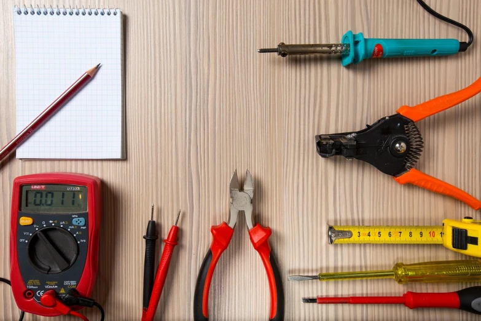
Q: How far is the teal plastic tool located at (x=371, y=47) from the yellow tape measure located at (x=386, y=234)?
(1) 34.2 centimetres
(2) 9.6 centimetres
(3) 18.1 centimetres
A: 3
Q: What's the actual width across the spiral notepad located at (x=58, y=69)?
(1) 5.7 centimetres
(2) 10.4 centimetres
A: 2
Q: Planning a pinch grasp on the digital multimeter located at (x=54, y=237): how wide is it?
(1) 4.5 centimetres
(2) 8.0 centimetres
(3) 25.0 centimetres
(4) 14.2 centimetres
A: 2
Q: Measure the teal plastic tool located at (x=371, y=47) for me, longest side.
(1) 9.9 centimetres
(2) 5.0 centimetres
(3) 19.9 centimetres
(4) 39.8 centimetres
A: 3
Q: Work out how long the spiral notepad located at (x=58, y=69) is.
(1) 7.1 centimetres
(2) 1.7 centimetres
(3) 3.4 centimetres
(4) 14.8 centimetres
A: 4
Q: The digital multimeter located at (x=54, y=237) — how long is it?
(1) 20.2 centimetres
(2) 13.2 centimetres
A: 2
